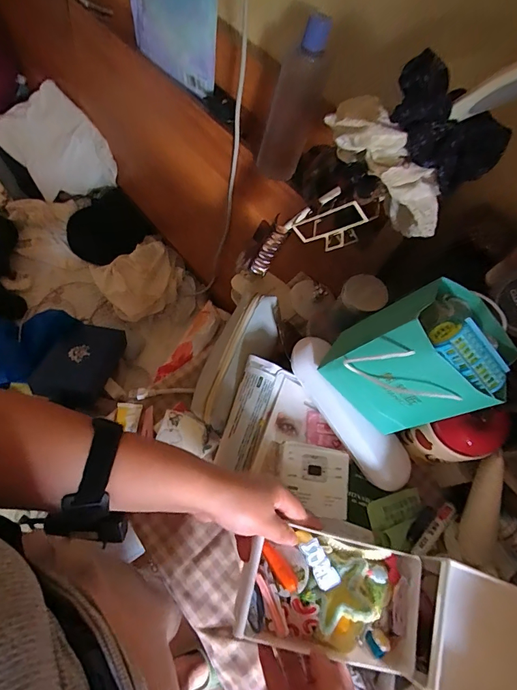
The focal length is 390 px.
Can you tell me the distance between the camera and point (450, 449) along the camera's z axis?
0.44 meters

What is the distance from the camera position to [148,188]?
1011 millimetres

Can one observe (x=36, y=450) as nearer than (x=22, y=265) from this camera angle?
Yes

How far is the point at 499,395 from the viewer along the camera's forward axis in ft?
1.17

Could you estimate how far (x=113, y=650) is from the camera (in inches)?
10.38

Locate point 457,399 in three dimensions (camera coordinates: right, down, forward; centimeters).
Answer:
(18.0, 4.9, 37.2)

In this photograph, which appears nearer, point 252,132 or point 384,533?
point 384,533

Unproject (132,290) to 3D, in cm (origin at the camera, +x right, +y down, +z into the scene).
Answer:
(-28.9, -12.5, 88.3)

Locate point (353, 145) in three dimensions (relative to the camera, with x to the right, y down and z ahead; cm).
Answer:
(9.1, -19.3, 38.1)

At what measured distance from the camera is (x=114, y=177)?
39.86 inches

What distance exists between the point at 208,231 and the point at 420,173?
648mm

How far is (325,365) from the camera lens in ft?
1.50

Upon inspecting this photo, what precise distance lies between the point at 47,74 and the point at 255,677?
1.40 metres

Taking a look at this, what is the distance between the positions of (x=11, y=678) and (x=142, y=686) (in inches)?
5.49

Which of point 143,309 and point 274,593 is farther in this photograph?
point 143,309

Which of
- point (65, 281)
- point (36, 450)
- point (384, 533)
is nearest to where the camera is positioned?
point (36, 450)

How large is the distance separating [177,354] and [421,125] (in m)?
0.60

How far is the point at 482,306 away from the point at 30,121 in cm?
116.3

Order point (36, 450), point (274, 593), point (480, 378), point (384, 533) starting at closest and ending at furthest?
point (36, 450)
point (480, 378)
point (274, 593)
point (384, 533)

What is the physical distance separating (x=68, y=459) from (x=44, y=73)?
1216mm

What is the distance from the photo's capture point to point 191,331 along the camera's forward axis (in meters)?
0.86

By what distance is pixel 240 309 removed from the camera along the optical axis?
22.02 inches

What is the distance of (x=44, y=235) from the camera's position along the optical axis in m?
0.98
